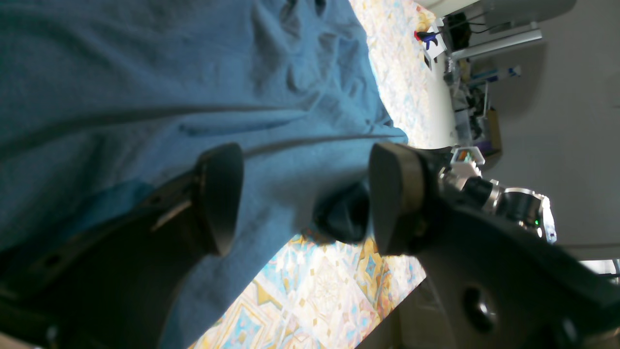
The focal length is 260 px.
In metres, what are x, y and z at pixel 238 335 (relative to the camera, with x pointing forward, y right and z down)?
(0.210, -0.061, 0.127)

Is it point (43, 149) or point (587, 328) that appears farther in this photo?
point (43, 149)

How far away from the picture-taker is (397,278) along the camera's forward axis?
0.491 m

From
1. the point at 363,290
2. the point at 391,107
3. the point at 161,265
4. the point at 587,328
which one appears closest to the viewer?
the point at 587,328

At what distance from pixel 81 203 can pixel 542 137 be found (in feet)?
8.603

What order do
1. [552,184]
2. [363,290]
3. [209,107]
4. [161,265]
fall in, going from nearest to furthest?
[161,265] → [209,107] → [363,290] → [552,184]

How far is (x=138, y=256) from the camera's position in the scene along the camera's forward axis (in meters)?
0.063

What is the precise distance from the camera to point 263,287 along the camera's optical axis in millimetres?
237

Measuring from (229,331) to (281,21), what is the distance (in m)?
0.311

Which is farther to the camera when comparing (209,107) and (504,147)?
(504,147)

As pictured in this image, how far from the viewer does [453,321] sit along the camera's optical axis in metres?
0.071

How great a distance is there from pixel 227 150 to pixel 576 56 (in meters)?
2.786

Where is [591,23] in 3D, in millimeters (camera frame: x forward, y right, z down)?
(1846, 1998, -1102)

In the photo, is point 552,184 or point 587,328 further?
point 552,184

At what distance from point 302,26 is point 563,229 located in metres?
2.479

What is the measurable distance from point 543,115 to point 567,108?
15.0cm

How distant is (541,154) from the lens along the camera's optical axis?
1.970m

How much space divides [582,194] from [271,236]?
8.325ft

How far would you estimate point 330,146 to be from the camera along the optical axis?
28.7 centimetres

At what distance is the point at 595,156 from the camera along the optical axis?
5.994 feet

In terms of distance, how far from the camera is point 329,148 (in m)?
0.286

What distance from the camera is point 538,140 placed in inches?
77.91

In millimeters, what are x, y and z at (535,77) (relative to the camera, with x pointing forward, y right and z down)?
(1995, 1697, -759)
